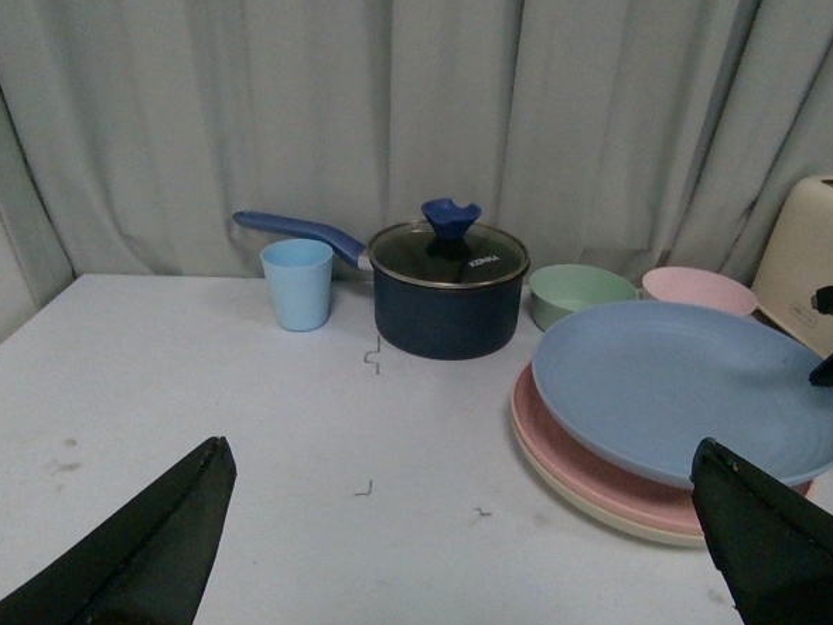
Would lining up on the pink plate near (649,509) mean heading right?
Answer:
Yes.
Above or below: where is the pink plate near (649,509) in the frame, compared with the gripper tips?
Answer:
Below.
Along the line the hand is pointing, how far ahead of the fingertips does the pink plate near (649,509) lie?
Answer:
Roughly 0.187 m.
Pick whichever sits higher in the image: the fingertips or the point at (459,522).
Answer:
The fingertips.
